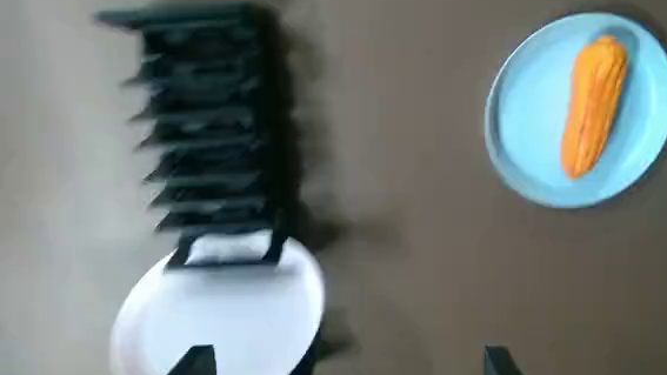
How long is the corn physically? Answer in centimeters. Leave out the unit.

13.4

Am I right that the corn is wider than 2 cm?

yes

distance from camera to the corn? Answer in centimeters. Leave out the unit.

41.2

